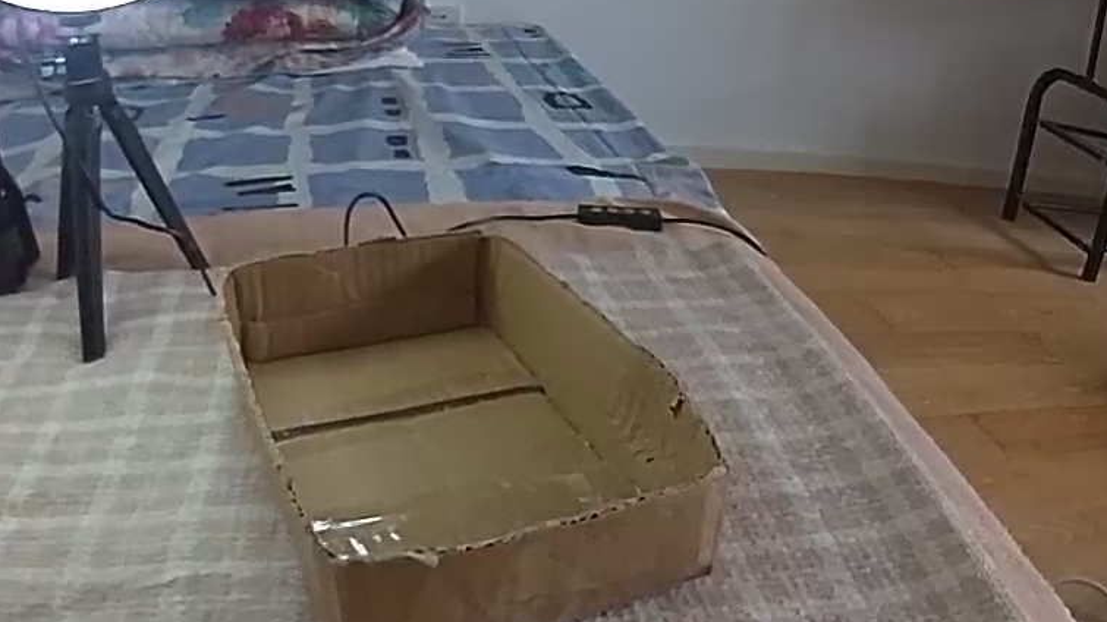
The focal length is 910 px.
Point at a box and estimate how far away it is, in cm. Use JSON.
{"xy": [534, 577], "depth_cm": 31.9}
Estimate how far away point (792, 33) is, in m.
1.749
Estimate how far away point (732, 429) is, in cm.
47.0
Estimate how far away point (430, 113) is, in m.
1.049
